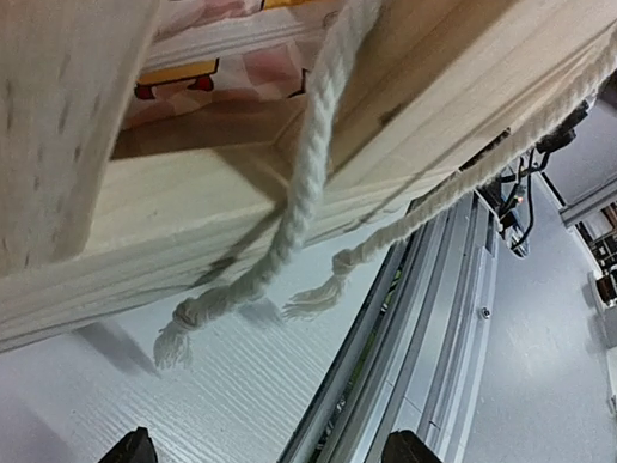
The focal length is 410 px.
Using depth, how far is the spot at pixel <25, 349> from the spot at pixel <480, 461>?
=> about 0.29 m
distance camera the spot at pixel <581, 244>
=> about 0.70 m
What's the extra depth of the spot at pixel <585, 272> beyond the spot at pixel <593, 409>?
=> about 0.22 m
